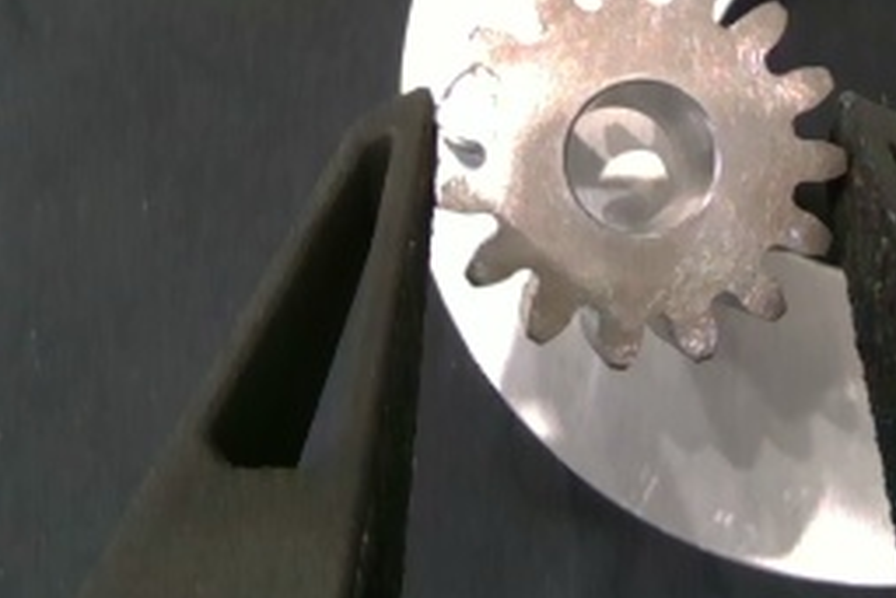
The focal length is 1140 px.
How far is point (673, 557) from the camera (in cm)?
16.7
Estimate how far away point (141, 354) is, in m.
0.171
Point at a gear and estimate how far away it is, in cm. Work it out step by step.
Pixel: (670, 225)
Edge pixels: (634, 355), (649, 3)
Size in the image = sqrt((649 - 634)^2 + (355 - 3)^2) = 352 px
Actual size: about 3.5 cm
Distance = focal length * actual size / size in the image = 1140 * 3.5 / 352 = 11.3 cm
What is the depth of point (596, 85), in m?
0.111
